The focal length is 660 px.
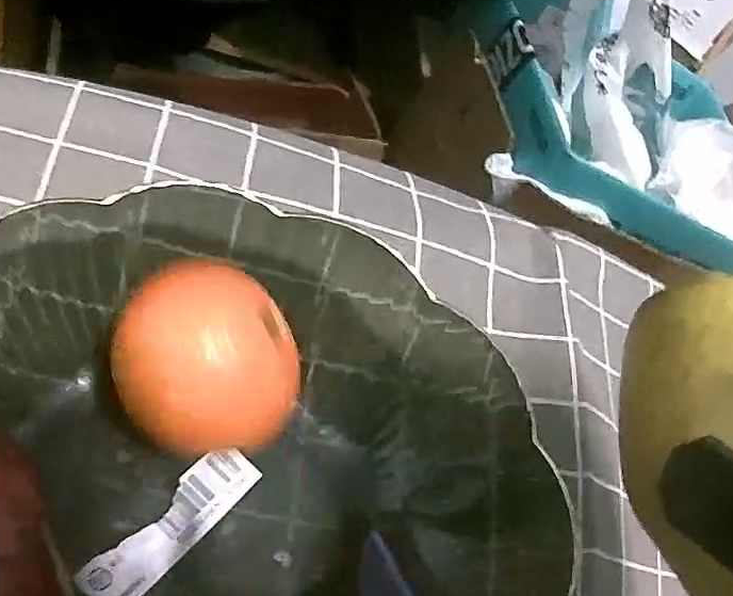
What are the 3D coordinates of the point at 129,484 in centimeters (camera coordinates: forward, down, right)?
(20.2, 6.3, -7.8)

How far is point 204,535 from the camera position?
20.5 centimetres

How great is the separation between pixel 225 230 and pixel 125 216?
38 millimetres

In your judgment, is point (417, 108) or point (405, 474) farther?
point (417, 108)

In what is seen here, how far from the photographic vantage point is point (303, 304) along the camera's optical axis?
0.773 ft

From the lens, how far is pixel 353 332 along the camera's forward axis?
9.30 inches

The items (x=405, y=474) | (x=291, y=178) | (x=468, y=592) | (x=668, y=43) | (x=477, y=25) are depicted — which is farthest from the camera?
(x=477, y=25)

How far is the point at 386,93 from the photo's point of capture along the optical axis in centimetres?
71.9

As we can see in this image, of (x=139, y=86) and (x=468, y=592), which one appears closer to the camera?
(x=468, y=592)

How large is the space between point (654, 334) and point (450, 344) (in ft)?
0.33

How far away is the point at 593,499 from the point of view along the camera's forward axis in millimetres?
265

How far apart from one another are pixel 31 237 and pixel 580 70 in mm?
471

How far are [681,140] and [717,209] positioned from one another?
0.08 metres

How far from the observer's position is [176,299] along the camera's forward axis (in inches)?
7.26

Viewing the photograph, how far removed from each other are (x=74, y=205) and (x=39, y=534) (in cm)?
12.9

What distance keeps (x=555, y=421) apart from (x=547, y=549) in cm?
8.0

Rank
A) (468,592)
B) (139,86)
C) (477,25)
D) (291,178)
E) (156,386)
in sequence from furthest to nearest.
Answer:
(139,86), (477,25), (291,178), (468,592), (156,386)

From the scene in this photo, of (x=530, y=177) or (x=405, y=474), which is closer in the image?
(x=405, y=474)

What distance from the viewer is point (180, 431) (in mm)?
185

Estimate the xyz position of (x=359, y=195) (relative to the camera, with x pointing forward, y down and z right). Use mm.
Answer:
(293, -46, -2)

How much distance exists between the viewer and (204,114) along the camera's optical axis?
27.9 centimetres

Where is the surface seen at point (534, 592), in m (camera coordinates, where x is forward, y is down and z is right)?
(0.198, 0.093, 0.061)

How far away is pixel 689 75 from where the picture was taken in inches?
28.12
